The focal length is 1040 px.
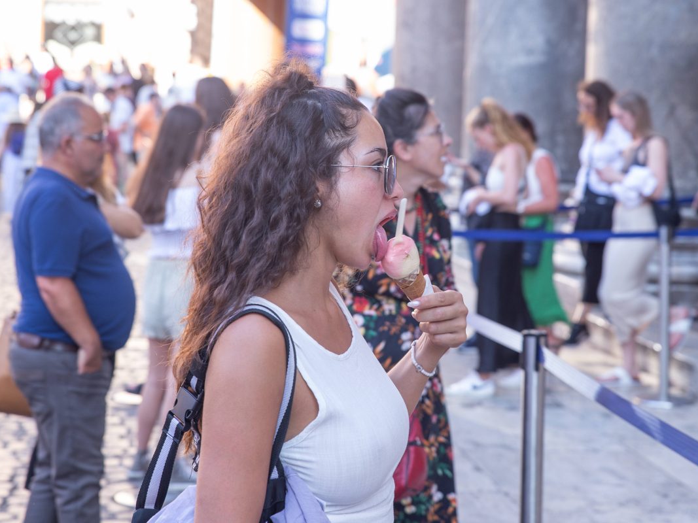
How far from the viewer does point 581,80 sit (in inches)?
420

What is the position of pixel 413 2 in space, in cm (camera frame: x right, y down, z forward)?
(95, -386, 1552)

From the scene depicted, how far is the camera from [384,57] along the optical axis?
26.1m

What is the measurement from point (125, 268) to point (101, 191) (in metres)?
0.53

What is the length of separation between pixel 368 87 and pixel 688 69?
11.8 meters

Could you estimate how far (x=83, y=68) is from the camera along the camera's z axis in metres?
28.1

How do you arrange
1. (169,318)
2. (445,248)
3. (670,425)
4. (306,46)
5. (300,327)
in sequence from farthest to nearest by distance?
(306,46)
(169,318)
(445,248)
(670,425)
(300,327)

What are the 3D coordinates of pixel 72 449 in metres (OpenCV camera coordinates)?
(-1.01, 0.69, 3.83)

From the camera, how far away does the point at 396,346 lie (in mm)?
3312

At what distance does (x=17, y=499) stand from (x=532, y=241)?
4.24 meters

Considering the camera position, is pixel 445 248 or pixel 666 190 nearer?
pixel 445 248

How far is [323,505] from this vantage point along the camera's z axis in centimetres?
187

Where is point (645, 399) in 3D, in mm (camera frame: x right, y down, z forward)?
(1899, 881, 6645)

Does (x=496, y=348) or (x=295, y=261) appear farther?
(x=496, y=348)

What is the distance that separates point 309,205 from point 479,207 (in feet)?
19.3

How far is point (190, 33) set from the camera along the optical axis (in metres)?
32.6

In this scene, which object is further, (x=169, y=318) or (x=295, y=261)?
(x=169, y=318)

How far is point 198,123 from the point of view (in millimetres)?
5287

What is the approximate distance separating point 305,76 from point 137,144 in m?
16.2

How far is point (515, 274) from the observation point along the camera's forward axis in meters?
7.57

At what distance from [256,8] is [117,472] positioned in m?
23.9

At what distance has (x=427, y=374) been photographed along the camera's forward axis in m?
2.32

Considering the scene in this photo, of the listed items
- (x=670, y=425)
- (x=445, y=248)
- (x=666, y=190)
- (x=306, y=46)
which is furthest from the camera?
(x=306, y=46)
